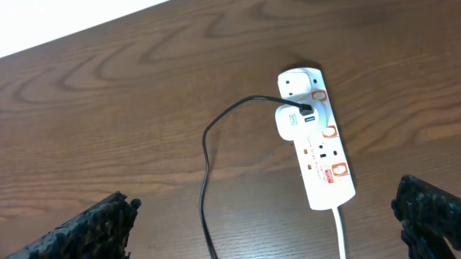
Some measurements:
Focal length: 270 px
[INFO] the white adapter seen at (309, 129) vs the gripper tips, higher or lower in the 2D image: Higher
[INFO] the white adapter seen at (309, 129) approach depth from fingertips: 24.5 cm
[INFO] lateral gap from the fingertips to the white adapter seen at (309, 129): Right: 7.6 cm
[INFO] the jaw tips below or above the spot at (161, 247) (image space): Above
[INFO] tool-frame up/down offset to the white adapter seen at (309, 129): Down: 10.1 cm
